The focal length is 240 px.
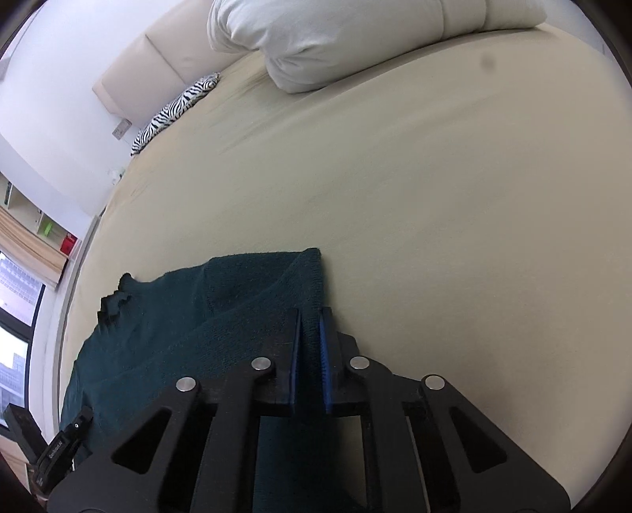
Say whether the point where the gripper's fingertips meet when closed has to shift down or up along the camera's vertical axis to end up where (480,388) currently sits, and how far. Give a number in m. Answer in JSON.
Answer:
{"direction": "down", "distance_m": 0.029}

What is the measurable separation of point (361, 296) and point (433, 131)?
0.532 ft

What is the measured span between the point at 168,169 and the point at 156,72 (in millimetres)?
1218

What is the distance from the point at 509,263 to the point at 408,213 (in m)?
0.08

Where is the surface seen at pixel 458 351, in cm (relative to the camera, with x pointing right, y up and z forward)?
(7.8, -5.0, 10.1)

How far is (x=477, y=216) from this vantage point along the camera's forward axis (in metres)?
0.13

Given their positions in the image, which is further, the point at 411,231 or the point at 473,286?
the point at 411,231

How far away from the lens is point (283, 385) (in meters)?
0.07

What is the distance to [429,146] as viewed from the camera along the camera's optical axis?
0.17 meters

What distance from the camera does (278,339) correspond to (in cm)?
9.8

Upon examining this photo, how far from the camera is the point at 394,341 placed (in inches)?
4.72

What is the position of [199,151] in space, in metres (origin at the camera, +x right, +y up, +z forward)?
(-0.219, 0.211, 0.433)

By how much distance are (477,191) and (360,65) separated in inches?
10.44

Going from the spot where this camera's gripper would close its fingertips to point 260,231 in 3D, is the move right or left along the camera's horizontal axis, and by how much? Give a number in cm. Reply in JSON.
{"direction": "left", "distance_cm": 4.4}

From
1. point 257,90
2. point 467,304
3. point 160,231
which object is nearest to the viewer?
point 467,304

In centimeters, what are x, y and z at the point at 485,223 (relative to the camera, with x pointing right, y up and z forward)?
(11.2, 2.0, 12.4)

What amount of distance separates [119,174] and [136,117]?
20.35 inches

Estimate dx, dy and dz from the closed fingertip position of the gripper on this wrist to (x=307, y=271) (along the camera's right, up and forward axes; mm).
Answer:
(-1, 26, 22)

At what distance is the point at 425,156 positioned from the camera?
17.0cm

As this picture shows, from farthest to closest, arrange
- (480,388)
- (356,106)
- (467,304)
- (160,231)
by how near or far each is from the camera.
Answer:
(160,231) → (356,106) → (467,304) → (480,388)

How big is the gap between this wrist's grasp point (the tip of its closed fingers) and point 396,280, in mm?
55

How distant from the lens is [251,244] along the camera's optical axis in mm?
215

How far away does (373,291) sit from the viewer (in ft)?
0.46

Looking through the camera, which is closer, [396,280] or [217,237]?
[396,280]

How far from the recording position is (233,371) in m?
0.07

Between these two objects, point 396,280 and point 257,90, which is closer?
point 396,280

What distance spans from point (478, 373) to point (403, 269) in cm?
7.5
